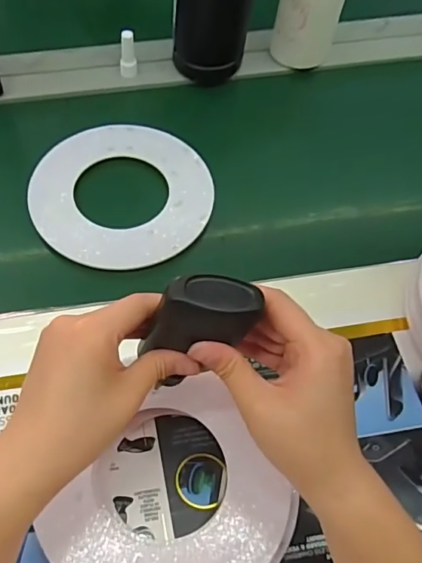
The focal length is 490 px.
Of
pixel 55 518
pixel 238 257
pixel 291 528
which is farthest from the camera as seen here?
pixel 238 257

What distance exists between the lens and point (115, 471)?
0.37 m

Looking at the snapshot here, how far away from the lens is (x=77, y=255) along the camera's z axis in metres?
0.48

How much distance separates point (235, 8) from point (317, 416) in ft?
1.59

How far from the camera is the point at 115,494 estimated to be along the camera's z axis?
1.201ft

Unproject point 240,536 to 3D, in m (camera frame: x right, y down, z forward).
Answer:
(0.022, 0.187, 0.338)

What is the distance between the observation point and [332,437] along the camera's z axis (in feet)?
0.87

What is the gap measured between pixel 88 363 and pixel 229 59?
1.623ft

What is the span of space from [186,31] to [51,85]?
0.17 meters

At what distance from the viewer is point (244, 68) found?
0.66 meters

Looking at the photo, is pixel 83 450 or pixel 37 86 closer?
pixel 83 450

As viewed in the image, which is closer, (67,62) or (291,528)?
(291,528)

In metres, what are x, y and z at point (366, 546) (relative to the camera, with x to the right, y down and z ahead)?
(0.091, 0.156, 0.278)

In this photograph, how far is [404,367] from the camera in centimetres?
45.4

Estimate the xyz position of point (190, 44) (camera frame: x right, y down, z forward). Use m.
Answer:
(-0.028, -0.277, 0.623)

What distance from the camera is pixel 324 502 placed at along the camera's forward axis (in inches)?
11.01

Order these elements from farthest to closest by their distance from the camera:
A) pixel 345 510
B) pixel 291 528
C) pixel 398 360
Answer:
pixel 398 360 → pixel 291 528 → pixel 345 510

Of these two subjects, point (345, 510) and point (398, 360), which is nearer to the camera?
point (345, 510)

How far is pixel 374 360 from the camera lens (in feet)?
1.50

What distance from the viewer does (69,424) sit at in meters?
0.24

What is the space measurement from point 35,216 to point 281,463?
362mm

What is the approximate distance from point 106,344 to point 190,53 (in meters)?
0.48

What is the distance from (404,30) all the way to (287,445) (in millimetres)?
666
